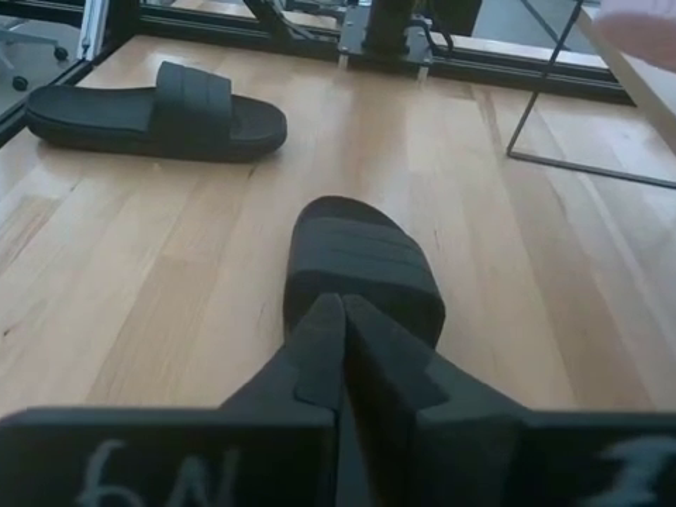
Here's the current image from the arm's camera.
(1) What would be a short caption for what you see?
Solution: Two black slides on wood
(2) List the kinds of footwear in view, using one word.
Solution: Slides
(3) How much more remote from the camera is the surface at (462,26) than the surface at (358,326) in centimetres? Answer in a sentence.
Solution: Relative to the camera, the surface at (462,26) is deeper than the surface at (358,326) by 213.3 cm.
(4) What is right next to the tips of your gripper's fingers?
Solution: A black slide sandal is right by the tips of your gripper's fingers.
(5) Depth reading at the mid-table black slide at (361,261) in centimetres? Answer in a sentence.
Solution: The mid-table black slide at (361,261) appears at a camera distance of 26.2 cm.
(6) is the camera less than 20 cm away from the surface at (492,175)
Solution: no
